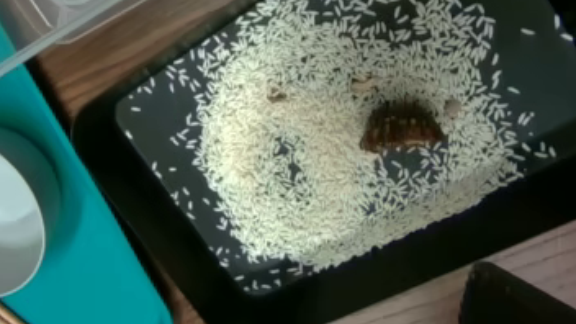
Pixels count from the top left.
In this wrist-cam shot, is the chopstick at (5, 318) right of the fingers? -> No.
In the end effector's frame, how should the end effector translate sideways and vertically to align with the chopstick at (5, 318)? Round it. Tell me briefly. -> Go 0.17 meters left and 0.26 meters down.
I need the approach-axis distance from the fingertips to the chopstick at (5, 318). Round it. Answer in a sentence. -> Along where the gripper points, the separation between its tips and the chopstick at (5, 318) is 0.23 meters.
